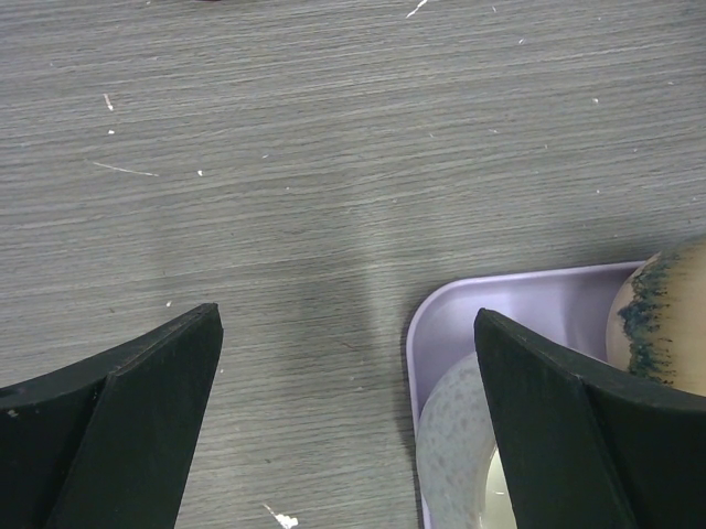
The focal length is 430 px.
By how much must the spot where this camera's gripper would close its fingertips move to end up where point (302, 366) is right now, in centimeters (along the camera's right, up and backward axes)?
(-2.4, -3.5, -7.5)

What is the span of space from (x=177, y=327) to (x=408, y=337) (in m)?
0.125

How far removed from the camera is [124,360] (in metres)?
0.093

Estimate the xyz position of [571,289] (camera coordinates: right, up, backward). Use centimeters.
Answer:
(11.4, -1.2, -22.4)

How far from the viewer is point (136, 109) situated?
0.238 meters

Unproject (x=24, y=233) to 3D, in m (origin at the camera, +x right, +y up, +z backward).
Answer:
(-0.178, 0.018, -0.231)

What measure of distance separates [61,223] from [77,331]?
0.195 ft

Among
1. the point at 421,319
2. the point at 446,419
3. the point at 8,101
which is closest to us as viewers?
the point at 446,419

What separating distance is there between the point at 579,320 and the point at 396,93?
0.157m

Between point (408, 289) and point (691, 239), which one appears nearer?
point (691, 239)

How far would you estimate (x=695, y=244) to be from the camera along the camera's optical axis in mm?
172

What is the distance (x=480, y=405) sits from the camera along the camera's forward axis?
0.487 ft

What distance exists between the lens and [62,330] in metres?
0.226

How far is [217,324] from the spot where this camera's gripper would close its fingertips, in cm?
4.4

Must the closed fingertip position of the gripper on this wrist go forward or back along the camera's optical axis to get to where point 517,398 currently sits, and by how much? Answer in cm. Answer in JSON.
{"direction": "back", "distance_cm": 3.9}

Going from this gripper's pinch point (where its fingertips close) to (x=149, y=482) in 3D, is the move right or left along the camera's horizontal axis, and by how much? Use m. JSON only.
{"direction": "left", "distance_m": 0.044}

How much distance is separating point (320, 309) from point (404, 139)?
0.339ft

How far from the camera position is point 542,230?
233mm

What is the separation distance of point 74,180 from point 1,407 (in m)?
0.213

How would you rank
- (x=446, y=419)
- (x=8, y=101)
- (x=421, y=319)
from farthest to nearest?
1. (x=8, y=101)
2. (x=421, y=319)
3. (x=446, y=419)

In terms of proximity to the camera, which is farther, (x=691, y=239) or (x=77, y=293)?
(x=77, y=293)

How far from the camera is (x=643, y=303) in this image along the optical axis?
175 mm

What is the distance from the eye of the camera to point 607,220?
0.234 metres

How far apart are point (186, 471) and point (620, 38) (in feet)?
0.991

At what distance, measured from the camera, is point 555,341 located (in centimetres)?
22.3

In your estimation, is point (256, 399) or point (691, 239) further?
point (256, 399)

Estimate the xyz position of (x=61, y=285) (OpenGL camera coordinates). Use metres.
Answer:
(-0.156, -0.010, -0.228)
